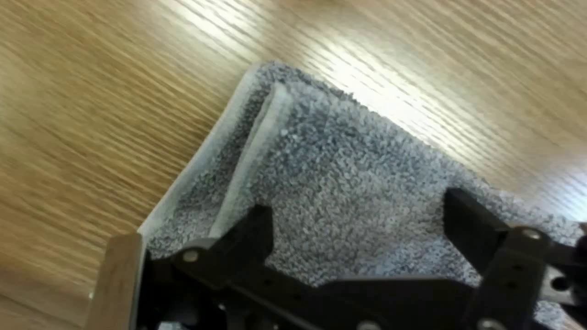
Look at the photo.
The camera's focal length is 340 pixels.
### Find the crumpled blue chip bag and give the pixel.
I'd need a view that shows the crumpled blue chip bag, and this one doesn't.

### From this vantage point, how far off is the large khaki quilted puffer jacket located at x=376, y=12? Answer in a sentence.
I can't see the large khaki quilted puffer jacket here.

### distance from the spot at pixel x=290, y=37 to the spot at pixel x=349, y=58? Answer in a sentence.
I get 1.2 inches.

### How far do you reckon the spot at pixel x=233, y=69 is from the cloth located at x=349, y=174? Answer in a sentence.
It's about 2.8 inches.

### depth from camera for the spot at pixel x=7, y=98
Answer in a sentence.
I'd estimate 5.6 inches.

